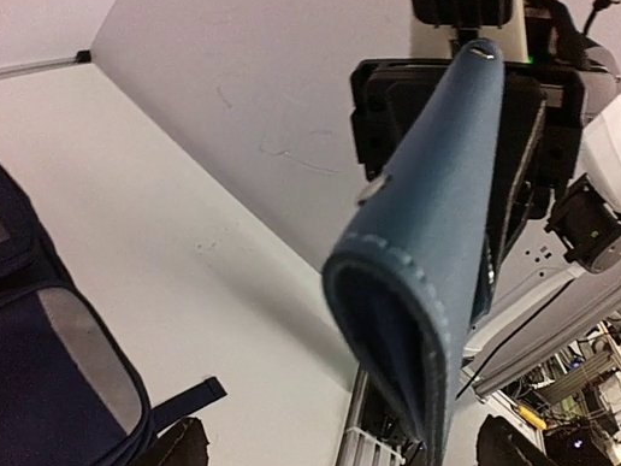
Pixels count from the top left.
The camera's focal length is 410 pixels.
Q: How far does the black strap at pixel (206,393) sit to either side of the jaws?
A: 15.3cm to the left
Q: How far should you strafe to line up with the bag at pixel (64,414)?
A: 16.8cm to the left
Q: What depth does the camera see the black strap at pixel (206,393) at?
A: 40.1cm
Q: How far is the bag at pixel (64,414) displaced vertically from the end effector's aim, in the end effector frame?
A: 9.1cm down
